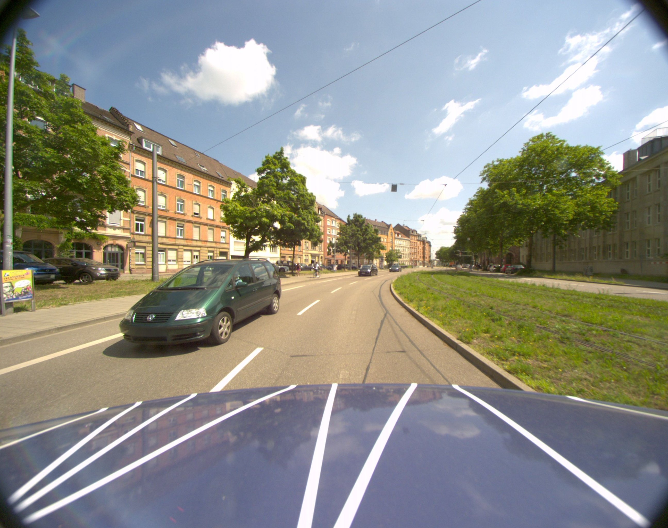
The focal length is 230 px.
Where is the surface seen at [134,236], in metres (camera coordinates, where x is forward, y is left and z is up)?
(27.05, 23.15, 3.44)

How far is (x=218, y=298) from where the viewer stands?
4714mm

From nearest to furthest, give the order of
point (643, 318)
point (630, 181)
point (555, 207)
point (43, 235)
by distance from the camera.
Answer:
point (643, 318)
point (43, 235)
point (555, 207)
point (630, 181)

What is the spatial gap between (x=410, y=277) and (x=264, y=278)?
18.6m

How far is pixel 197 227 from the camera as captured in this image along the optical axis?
34.1 metres

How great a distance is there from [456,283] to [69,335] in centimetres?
1900

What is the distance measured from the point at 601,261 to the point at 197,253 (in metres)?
56.4

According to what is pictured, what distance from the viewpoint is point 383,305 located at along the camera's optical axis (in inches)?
359

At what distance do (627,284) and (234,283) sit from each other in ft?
77.6

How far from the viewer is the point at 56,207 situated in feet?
39.9

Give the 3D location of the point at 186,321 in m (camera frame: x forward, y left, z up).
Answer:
(4.18, 2.64, -0.98)

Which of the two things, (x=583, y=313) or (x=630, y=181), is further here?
(x=630, y=181)

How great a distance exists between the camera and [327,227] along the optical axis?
232ft

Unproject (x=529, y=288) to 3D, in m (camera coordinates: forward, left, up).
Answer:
(13.83, -11.47, -1.29)

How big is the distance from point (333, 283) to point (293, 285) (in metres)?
3.58

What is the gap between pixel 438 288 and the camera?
542 inches

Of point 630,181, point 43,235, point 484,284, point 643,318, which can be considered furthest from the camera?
point 630,181

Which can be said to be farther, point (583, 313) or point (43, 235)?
point (43, 235)

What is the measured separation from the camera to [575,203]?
25193mm

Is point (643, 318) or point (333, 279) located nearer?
point (643, 318)

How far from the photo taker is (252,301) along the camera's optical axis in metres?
5.97

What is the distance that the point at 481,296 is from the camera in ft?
35.3

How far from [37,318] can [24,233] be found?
73.2 feet
